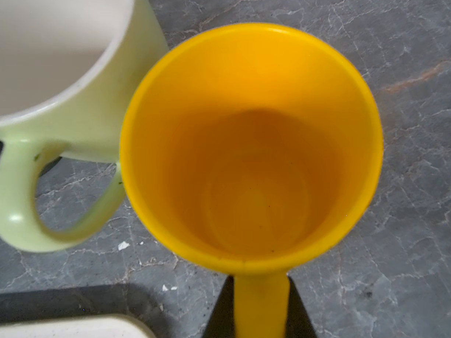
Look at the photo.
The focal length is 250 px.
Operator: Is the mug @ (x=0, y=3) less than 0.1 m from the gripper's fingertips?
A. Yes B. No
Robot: B
